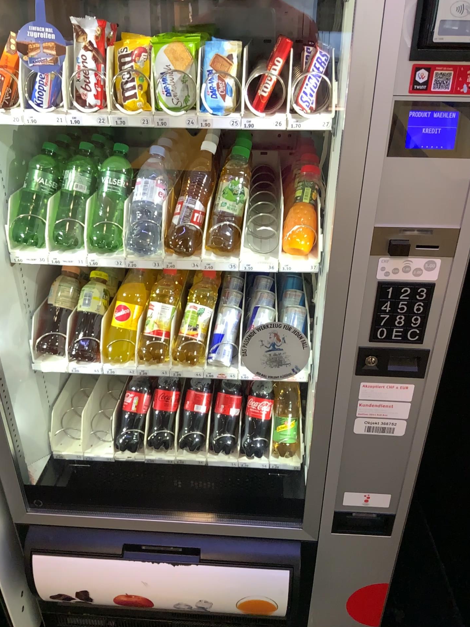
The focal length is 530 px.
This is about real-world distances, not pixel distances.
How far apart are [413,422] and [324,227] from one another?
16.3 inches

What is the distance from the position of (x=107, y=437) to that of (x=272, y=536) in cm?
49

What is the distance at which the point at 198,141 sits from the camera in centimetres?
110

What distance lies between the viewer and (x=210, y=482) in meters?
1.84

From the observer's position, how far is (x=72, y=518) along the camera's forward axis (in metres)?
1.21

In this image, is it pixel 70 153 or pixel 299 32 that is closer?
pixel 299 32

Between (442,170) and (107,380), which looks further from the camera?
(107,380)

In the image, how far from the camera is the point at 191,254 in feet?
3.52

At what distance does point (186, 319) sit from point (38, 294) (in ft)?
1.15

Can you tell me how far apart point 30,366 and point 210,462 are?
1.62 feet

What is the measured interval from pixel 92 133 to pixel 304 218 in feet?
1.88

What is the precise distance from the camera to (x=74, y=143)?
122 centimetres

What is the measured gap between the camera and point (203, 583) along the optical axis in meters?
1.18

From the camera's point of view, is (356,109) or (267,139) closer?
(356,109)

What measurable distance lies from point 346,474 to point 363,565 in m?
0.31

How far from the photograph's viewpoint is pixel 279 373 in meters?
1.01

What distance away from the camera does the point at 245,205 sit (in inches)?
42.9

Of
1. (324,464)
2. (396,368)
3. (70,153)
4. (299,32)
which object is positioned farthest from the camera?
(70,153)

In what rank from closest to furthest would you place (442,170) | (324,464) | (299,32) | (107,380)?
1. (442,170)
2. (299,32)
3. (324,464)
4. (107,380)

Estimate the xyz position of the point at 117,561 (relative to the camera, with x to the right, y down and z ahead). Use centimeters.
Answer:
(-26, 55, 119)

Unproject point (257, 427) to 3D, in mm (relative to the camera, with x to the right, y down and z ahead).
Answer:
(59, 296, 1373)

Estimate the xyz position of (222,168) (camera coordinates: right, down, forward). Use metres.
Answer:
(-0.03, -0.31, 1.12)

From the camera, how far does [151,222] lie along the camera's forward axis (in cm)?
108
